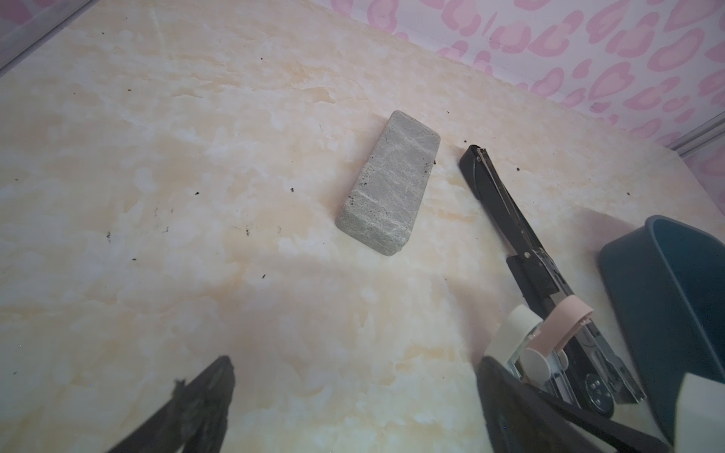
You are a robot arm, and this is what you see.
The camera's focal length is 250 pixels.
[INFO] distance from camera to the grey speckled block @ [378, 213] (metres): 0.22
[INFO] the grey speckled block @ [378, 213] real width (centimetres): 6
